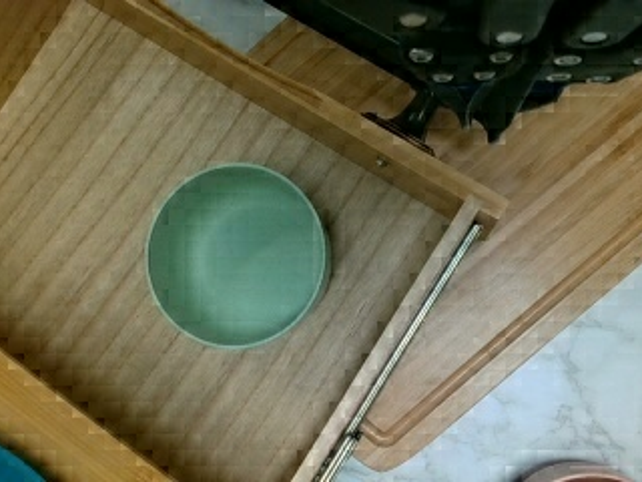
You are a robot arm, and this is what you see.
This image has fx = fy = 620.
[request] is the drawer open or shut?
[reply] open
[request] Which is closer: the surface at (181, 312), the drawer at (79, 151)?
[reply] The surface at (181, 312)
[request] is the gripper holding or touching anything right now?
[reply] it isn't holding anything, but it looks to be at or near the drawer's front edge.
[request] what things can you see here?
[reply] a green bowl, a wooden drawer with a metal rail, a wooden board, a marble-look surface, part of a pinkish round item, a bit of something blue and a black gripper
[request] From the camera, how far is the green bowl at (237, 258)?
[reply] 0.425m
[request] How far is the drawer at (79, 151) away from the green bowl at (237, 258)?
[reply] 0.145m
